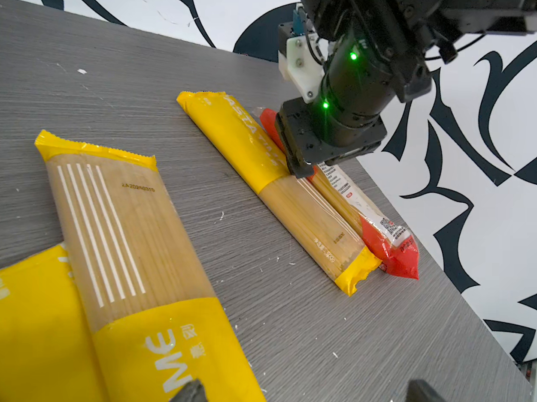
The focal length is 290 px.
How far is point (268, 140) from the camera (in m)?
0.381
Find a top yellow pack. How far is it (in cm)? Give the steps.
Position in the image: (317, 226)
Edges: (198, 92), (364, 279)
Span in the image = sqrt((364 - 198)^2 + (279 - 92)^2) = 250 px
Actual span ≈ 29.6 cm
Depth = focal length * actual span / span in the image = 290 * 29.6 / 250 = 34.3 cm
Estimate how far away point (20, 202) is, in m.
0.211
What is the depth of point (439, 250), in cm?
55.7
